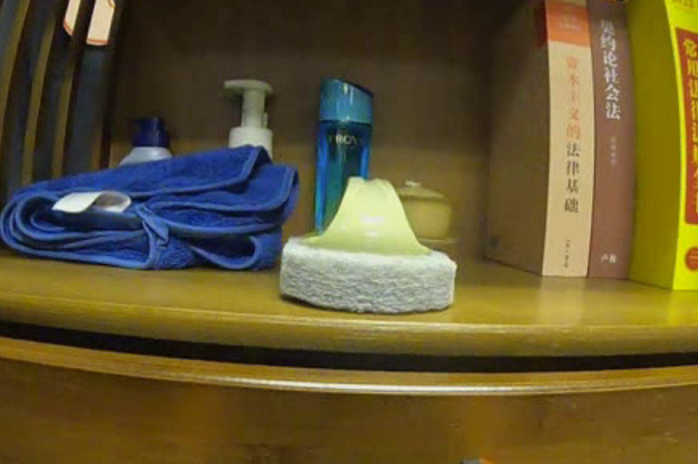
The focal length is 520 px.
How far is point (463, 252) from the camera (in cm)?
55.6
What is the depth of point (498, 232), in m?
0.504
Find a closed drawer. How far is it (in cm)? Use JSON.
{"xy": [320, 428], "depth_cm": 14.4}
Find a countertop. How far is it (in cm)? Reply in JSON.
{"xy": [192, 303], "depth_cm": 21.2}
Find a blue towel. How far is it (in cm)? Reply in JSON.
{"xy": [152, 212], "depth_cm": 30.1}
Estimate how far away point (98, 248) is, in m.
0.308
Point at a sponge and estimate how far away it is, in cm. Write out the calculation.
Pixel: (367, 255)
Edge pixels: (294, 239), (439, 252)
Size in pixels = sqrt((439 - 294)**2 + (252 - 239)**2) = 146 px
True size ~ 6.5 cm
Depth = focal length * true size / size in pixels = 520 * 6.5 / 146 = 23.2 cm
